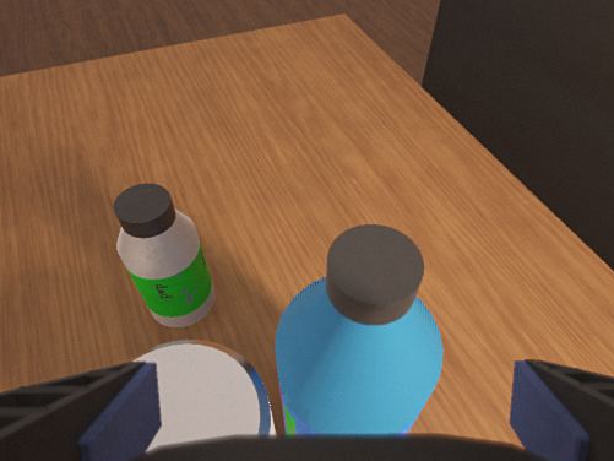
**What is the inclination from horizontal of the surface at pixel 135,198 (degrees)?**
0

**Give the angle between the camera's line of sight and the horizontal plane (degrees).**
51

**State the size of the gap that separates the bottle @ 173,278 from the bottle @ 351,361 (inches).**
3.6

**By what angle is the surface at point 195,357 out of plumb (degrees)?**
90

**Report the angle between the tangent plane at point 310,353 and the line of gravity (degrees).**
30

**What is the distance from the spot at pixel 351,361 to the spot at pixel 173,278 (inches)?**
6.4

